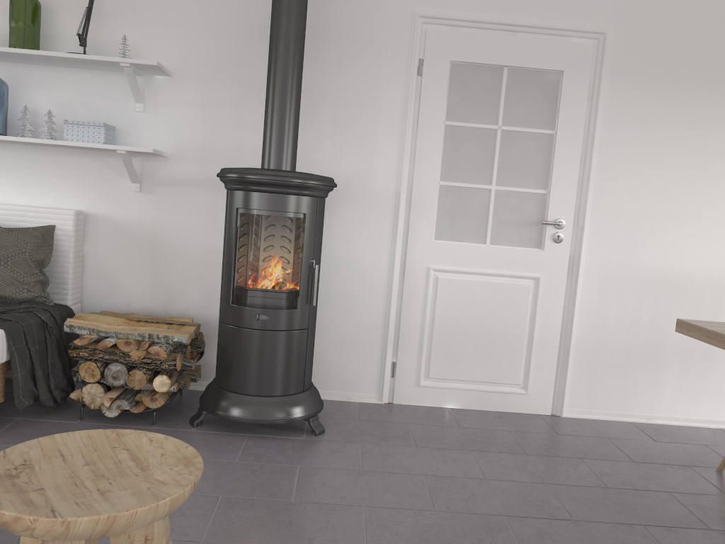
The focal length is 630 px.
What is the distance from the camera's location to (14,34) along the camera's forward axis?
5796 mm

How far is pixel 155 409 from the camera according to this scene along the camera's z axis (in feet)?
9.33

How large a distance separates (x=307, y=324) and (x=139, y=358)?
75 centimetres

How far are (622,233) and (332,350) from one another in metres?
1.69

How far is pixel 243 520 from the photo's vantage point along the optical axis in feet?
6.74

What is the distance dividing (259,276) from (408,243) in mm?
942

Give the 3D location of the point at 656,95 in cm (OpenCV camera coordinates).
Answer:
(155, -93, 331)

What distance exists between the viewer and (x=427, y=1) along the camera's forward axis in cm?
324

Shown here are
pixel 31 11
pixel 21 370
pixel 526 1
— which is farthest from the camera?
pixel 31 11

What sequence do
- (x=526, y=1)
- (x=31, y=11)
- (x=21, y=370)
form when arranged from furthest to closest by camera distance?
(x=31, y=11) → (x=526, y=1) → (x=21, y=370)

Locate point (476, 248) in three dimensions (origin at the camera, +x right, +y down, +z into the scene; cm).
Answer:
(61, -12, 338)

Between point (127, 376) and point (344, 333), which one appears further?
point (344, 333)

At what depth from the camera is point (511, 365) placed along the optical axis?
344 centimetres

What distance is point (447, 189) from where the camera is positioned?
3361 millimetres

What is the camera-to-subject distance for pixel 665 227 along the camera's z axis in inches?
133

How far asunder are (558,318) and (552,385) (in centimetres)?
38

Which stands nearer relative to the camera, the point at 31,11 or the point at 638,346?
the point at 638,346

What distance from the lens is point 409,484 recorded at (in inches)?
96.1

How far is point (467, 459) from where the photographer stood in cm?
274

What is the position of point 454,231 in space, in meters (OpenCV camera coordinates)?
(0.49, -0.22, 3.38)

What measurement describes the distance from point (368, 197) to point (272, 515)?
1754 mm

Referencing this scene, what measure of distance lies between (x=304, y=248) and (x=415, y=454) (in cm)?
103
